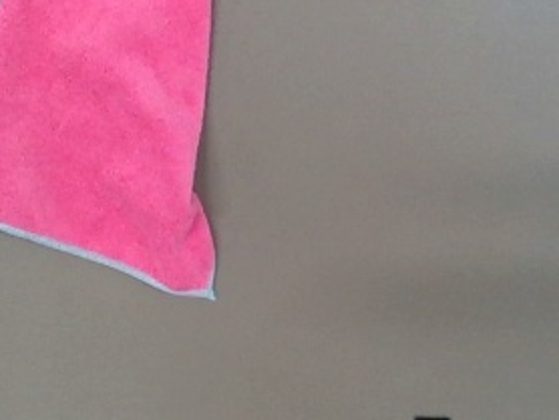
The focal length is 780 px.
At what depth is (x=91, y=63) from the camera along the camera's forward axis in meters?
0.543

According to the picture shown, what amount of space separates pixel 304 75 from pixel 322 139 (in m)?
0.049

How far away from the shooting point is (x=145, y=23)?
1.767 feet

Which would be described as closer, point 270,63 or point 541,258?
point 270,63

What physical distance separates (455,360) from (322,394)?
10.7 cm

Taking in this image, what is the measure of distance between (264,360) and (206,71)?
0.747 ft

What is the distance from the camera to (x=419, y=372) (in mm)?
624

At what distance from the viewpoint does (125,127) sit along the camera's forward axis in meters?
0.555

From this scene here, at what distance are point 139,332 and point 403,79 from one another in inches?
10.83

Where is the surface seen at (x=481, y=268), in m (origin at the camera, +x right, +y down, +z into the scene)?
(0.153, 0.043, 0.605)

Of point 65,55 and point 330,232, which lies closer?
point 65,55

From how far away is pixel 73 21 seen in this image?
1.757 ft

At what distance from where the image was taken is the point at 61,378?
606 mm

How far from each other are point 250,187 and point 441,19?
18.5 centimetres

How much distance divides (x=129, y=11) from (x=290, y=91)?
0.421 feet

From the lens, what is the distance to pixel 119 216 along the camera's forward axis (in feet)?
1.882

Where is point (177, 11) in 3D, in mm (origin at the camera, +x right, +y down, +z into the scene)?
(-72, -141, 539)

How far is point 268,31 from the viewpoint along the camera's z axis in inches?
21.70

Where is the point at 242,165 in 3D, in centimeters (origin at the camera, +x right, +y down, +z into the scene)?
(-2.8, -3.3, 57.4)

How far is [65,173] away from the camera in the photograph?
0.563m
